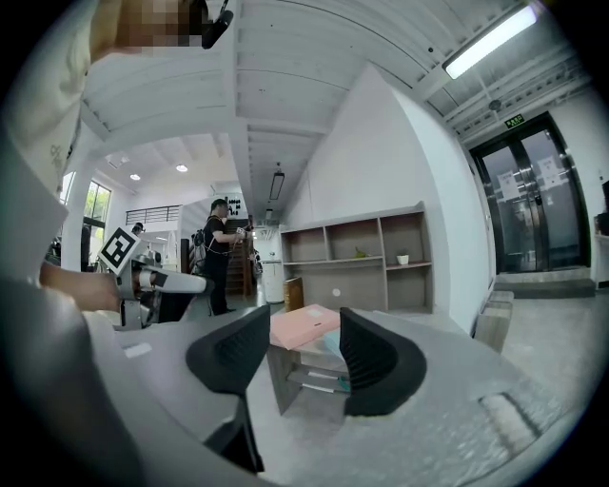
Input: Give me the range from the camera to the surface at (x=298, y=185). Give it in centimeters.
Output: I'd say 323.6 cm.
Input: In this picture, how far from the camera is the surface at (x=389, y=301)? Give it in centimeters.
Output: Close to 76.8 cm.
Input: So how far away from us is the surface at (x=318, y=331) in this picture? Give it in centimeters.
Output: 58.5 cm from the camera.
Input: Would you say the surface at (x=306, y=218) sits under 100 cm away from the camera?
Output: No.
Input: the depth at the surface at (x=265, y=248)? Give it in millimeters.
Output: Its depth is about 4014 mm.
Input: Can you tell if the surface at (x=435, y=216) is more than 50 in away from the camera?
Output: No.
